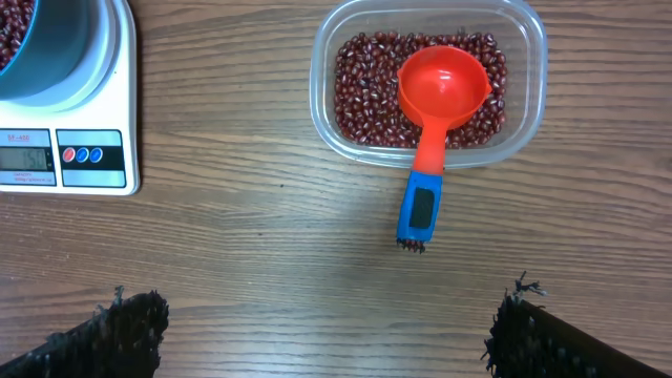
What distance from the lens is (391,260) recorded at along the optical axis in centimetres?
31.4

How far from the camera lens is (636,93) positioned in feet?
0.935

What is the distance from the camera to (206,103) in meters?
0.326

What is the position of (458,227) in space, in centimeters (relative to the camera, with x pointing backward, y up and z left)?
(-30.6, -3.6, -11.2)

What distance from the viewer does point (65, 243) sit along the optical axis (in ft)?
1.141

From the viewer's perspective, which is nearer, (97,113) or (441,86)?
(441,86)

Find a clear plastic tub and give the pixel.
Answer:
[530, 100]

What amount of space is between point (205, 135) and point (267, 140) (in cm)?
6.2

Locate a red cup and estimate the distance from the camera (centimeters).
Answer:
(443,86), 27.2 centimeters

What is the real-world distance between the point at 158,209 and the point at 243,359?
0.170m

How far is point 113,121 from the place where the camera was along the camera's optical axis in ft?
1.026

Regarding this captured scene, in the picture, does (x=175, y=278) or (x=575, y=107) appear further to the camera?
(x=175, y=278)

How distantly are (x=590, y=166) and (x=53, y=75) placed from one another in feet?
1.498

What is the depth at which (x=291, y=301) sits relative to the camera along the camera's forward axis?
1.067ft

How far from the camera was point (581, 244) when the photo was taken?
29.5 centimetres

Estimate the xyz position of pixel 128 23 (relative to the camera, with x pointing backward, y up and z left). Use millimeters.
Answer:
(-309, 150, 187)

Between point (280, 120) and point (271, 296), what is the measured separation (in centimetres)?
16.8

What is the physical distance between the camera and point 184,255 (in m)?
0.335

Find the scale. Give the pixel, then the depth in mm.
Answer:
(68, 158), 323 mm
